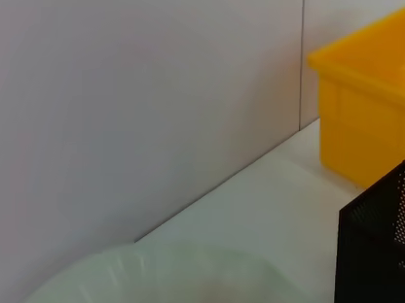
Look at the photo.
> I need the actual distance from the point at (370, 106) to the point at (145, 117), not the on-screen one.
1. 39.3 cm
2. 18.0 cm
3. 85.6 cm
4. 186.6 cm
2
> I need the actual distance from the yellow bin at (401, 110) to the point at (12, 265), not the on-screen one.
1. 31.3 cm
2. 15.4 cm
1
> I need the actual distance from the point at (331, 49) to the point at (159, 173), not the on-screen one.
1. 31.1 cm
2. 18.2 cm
2
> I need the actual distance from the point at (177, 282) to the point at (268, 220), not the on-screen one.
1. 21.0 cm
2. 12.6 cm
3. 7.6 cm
2
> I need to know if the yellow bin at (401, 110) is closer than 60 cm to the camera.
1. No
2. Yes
2
